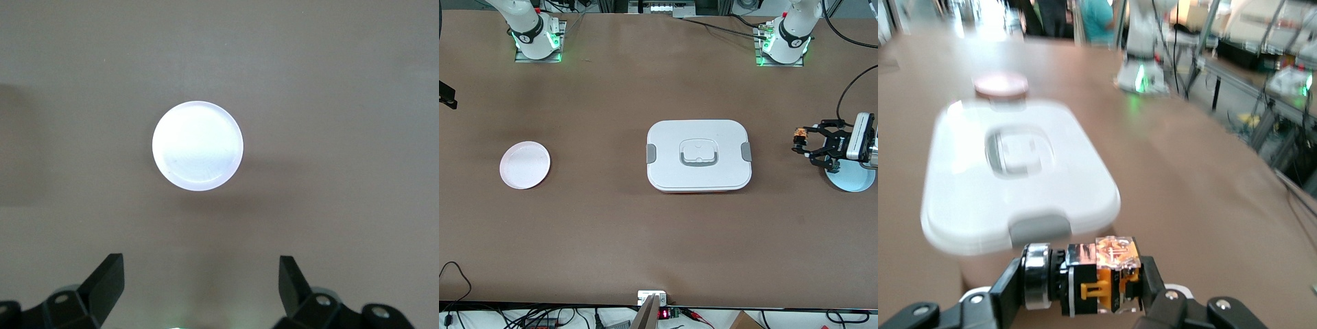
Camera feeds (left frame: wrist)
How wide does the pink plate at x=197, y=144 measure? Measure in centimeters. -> 18.6 cm
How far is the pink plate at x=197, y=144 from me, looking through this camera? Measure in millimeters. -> 550 mm
